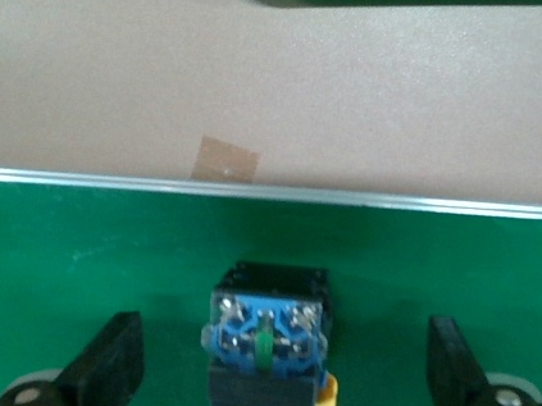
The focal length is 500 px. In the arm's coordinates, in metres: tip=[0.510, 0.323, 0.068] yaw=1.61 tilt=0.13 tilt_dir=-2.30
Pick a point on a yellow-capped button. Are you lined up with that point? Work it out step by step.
Yellow-capped button: at (265, 351)
Spot straight below the gripper: (289, 329)
Offset right in the image ≈ -0.003 m
Offset up in the image ≈ 0.003 m
Image right, in the arm's axes = (cos(yaw), sin(yaw)) = (cos(1.61), sin(1.61)) = (-0.039, 0.999)
Image up, in the arm's axes = (-sin(yaw), cos(yaw)) = (-0.999, -0.039)
Move = offset right × image right + offset up × image up = -0.003 × (-0.039, 0.999) + 0.003 × (-0.999, -0.039) = (-0.003, -0.003) m
Target = tip + move = (0.510, 0.323) + (-0.003, -0.003) = (0.507, 0.320) m
Length of the move = √((-0.003)² + (-0.003)²) = 0.004 m
Lined up (within 0.02 m)? 0.004 < 0.02, so yes
